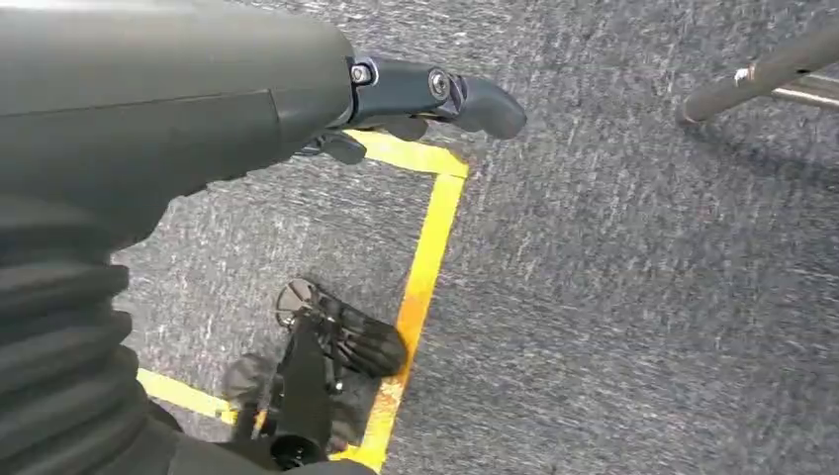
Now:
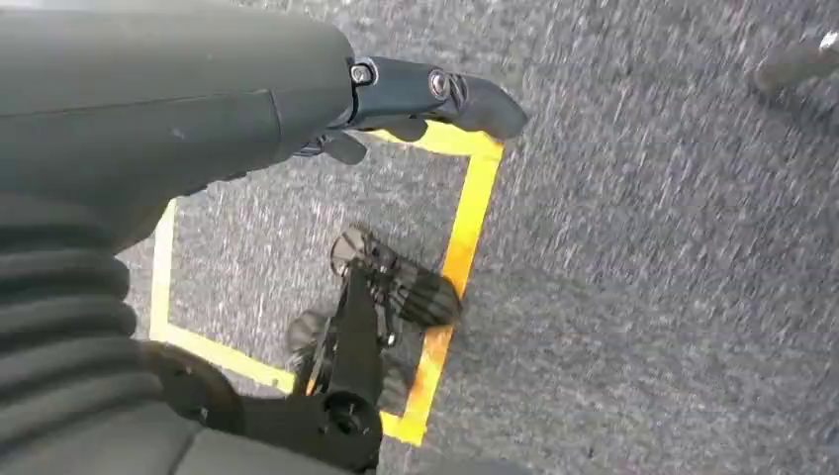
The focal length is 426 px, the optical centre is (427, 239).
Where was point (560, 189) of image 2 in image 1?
[521, 206]
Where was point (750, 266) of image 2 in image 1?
[688, 278]
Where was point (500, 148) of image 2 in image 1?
[465, 166]
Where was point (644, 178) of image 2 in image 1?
[595, 197]
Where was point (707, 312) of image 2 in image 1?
[654, 321]
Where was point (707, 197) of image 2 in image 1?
[650, 215]
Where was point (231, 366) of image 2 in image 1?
[168, 397]
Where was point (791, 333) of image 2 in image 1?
[724, 340]
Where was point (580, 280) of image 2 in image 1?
[540, 293]
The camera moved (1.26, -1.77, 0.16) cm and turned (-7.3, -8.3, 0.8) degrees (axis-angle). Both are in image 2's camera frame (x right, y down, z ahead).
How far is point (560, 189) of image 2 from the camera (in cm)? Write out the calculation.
Match in image 1: (521, 206)
Lens distortion: small
Corrected for the turn = (521, 206) rotated by (7.3, 8.3, -0.8) degrees = (590, 146)
Parallax in y = 146 - 189 = -43 px
Pixels from centre = 146 - 239 = -93 px
Depth = (focal length * move down - pixels from centre * move ahead) / parallax = (426 * (-1.77) - (-93) * 0.16) / (-43) = (-754.02 - (-14.88)) / (-43) = -739.14 / (-43) = 17.2 cm
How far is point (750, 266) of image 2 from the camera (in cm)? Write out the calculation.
Match in image 1: (688, 278)
Lens distortion: small
Corrected for the turn = (688, 278) rotated by (7.3, 8.3, -0.8) degrees = (781, 220)
Parallax in y = 220 - 266 = -46 px
Pixels from centre = 220 - 239 = -19 px
Depth = (focal length * move down - pixels from centre * move ahead) / parallax = (426 * (-1.77) - (-19) * 0.16) / (-46) = (-754.02 - (-3.04)) / (-46) = -750.98 / (-46) = 16.3 cm
